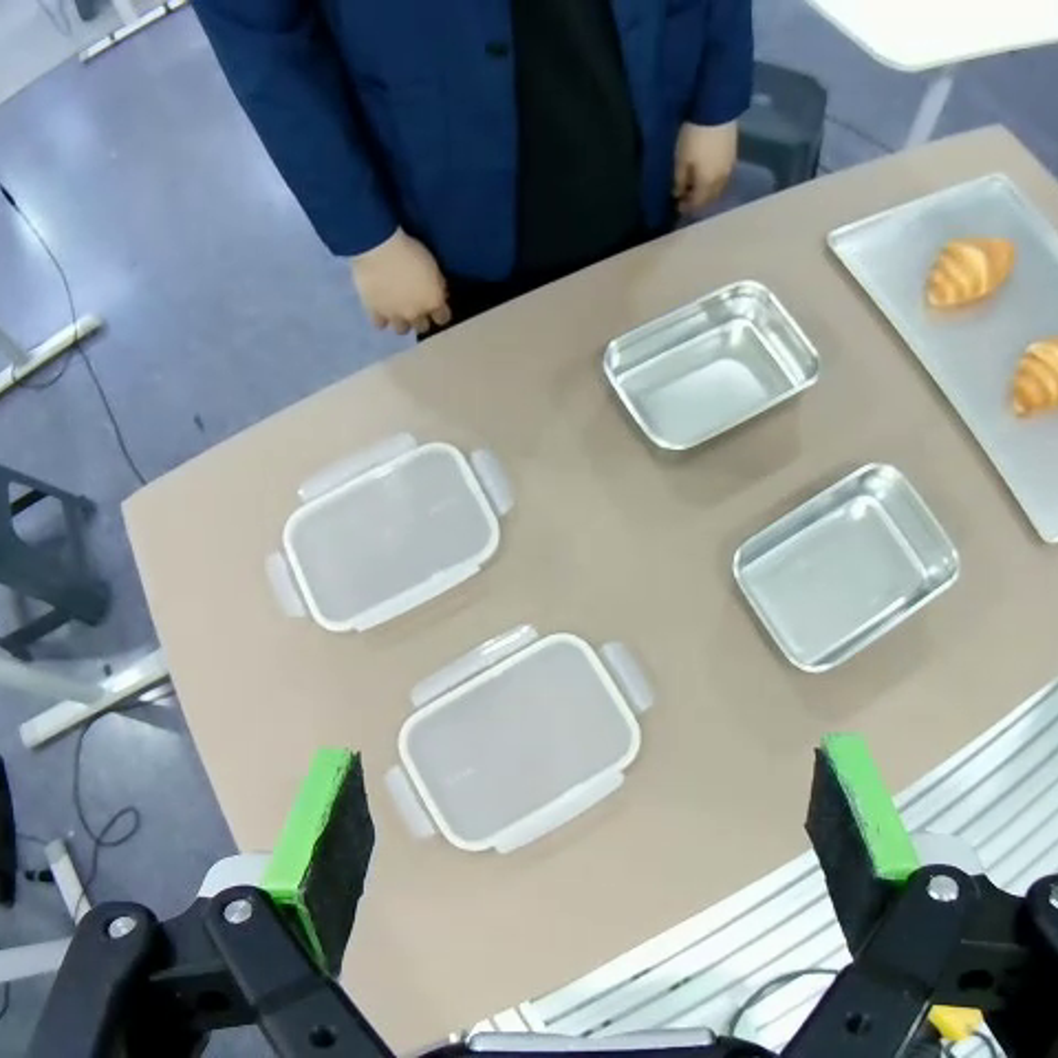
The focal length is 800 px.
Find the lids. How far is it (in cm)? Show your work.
Pixel: (519, 739)
Endpoints: (397, 804), (638, 670)
Size in the image = √((638 - 397)² + (804 - 670)²) = 276 px
Actual size ≈ 23.8 cm
Depth = focal length · actual size / size in the image = 800 · 23.8 / 276 = 69.0 cm
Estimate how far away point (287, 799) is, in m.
0.65
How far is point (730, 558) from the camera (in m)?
0.71
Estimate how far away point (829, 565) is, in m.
0.70
